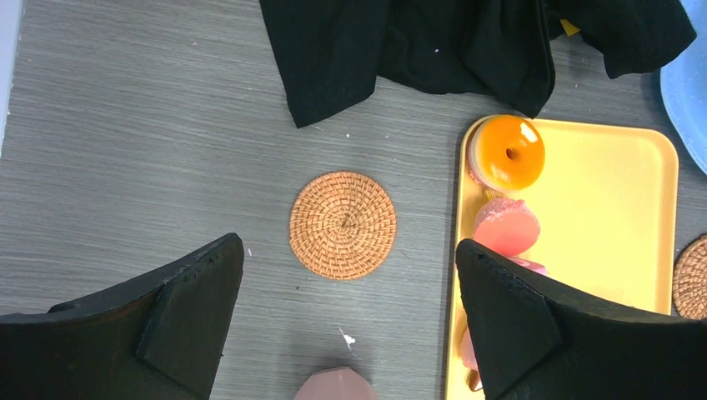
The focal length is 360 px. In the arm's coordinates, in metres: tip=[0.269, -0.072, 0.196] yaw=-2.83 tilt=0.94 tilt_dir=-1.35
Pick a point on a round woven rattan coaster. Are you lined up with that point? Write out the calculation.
Round woven rattan coaster: pixel (342, 218)
Going straight down, the gripper lands at: (327, 233)
Error right in the image ≈ 0.014 m
Error up in the image ≈ 0.013 m
Image right, in the arm's axes = (cos(yaw), sin(yaw)) = (cos(-2.83), sin(-2.83)) = (-0.952, -0.307)
Image up, in the arm's axes = (-sin(yaw), cos(yaw)) = (0.307, -0.952)
Move = error right * image right + error up * image up = 0.014 * (-0.952, -0.307) + 0.013 * (0.307, -0.952) = (-0.009, -0.017) m
New position = tip + move = (0.269, -0.072) + (-0.009, -0.017) = (0.260, -0.089) m
Distance to move = sqrt((-0.009)^2 + (-0.017)^2) = 0.019 m
Lined up (within 0.02 m)? 0.019 < 0.02, so yes
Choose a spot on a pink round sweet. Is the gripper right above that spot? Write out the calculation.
Pink round sweet: pixel (507, 225)
Going straight down, the gripper lands at: (327, 233)
Error right in the image ≈ 0.150 m
Error up in the image ≈ 0.006 m
Image right, in the arm's axes = (cos(yaw), sin(yaw)) = (cos(-2.83), sin(-2.83)) = (-0.952, -0.307)
Image up, in the arm's axes = (-sin(yaw), cos(yaw)) = (0.307, -0.952)
Move = error right * image right + error up * image up = 0.150 * (-0.952, -0.307) + 0.006 * (0.307, -0.952) = (-0.141, -0.052) m
New position = tip + move = (0.269, -0.072) + (-0.141, -0.052) = (0.128, -0.124) m
Distance to move = sqrt((-0.141)^2 + (-0.052)^2) = 0.150 m
Lined up (within 0.02 m)? 0.150 >= 0.02, so no
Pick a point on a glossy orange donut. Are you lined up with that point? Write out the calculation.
Glossy orange donut: pixel (507, 146)
Going straight down, the gripper lands at: (327, 233)
Error right in the image ≈ 0.155 m
Error up in the image ≈ 0.075 m
Image right, in the arm's axes = (cos(yaw), sin(yaw)) = (cos(-2.83), sin(-2.83)) = (-0.952, -0.307)
Image up, in the arm's axes = (-sin(yaw), cos(yaw)) = (0.307, -0.952)
Move = error right * image right + error up * image up = 0.155 * (-0.952, -0.307) + 0.075 * (0.307, -0.952) = (-0.125, -0.119) m
New position = tip + move = (0.269, -0.072) + (-0.125, -0.119) = (0.144, -0.191) m
Distance to move = sqrt((-0.125)^2 + (-0.119)^2) = 0.173 m
Lined up (within 0.02 m)? 0.173 >= 0.02, so no
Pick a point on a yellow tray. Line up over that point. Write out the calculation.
Yellow tray: pixel (599, 197)
Going straight down, the gripper lands at: (327, 233)
Error right in the image ≈ 0.269 m
Error up in the image ≈ 0.032 m
Image right, in the arm's axes = (cos(yaw), sin(yaw)) = (cos(-2.83), sin(-2.83)) = (-0.952, -0.307)
Image up, in the arm's axes = (-sin(yaw), cos(yaw)) = (0.307, -0.952)
Move = error right * image right + error up * image up = 0.269 * (-0.952, -0.307) + 0.032 * (0.307, -0.952) = (-0.246, -0.113) m
New position = tip + move = (0.269, -0.072) + (-0.246, -0.113) = (0.023, -0.185) m
Distance to move = sqrt((-0.246)^2 + (-0.113)^2) = 0.271 m
Lined up before moving (within 0.02 m)? 0.271 >= 0.02, so no
